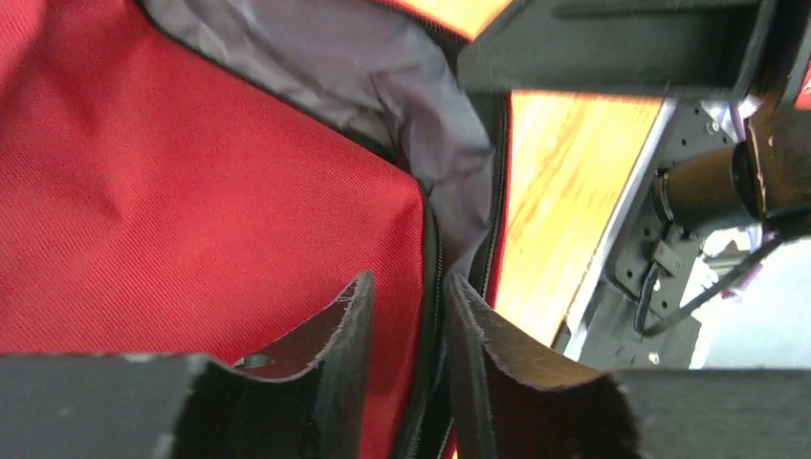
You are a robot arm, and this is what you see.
Please estimate how far the student bag at (191, 191) lies ahead of the gripper tips along its pointing axis. [cm]
Answer: 3.5
left or right to line up w/ the student bag at (191, 191)?
Answer: left
